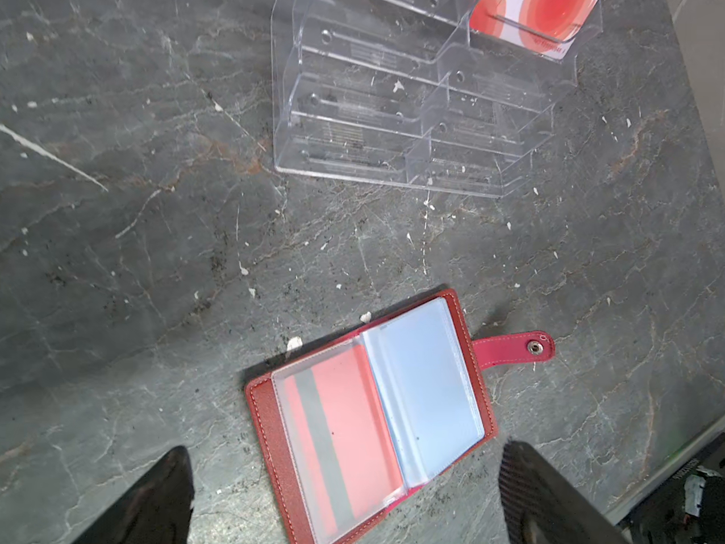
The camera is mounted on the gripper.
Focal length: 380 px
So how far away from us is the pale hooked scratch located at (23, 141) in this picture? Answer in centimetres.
17.8 cm
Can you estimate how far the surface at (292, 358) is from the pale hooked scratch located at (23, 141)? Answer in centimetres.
17.1 cm
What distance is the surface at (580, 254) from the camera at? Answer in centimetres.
36.7 cm
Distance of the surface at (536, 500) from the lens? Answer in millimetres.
81 mm
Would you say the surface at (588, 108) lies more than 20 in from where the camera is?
no
